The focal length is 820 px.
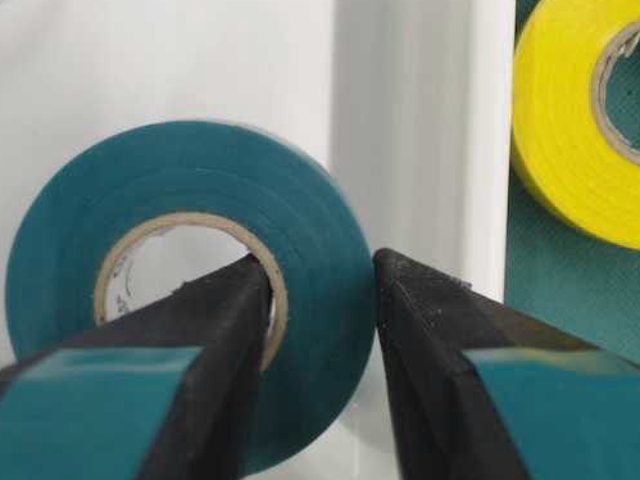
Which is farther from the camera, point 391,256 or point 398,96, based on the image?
point 398,96

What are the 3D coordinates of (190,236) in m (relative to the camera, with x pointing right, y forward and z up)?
(-0.033, 0.209, 0.001)

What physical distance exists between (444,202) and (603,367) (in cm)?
9.5

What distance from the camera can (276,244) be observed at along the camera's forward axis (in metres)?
0.132

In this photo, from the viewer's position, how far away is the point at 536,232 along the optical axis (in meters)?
0.208

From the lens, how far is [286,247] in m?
0.132

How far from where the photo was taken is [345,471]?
0.189m

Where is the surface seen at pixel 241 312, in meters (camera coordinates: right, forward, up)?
(-0.011, 0.111, -0.010)

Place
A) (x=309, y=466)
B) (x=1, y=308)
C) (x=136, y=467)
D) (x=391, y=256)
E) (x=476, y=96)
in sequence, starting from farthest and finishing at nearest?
(x=1, y=308)
(x=309, y=466)
(x=476, y=96)
(x=391, y=256)
(x=136, y=467)

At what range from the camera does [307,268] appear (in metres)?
0.133

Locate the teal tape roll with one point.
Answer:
[189, 272]

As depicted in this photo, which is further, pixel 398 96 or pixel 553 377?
pixel 398 96

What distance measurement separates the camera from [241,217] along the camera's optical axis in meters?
0.131

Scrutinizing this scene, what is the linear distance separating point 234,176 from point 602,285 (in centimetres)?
11.7

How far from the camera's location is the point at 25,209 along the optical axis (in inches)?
8.47

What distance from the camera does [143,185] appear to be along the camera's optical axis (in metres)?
0.130

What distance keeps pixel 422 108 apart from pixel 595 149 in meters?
0.041

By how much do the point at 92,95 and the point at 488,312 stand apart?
0.461 ft
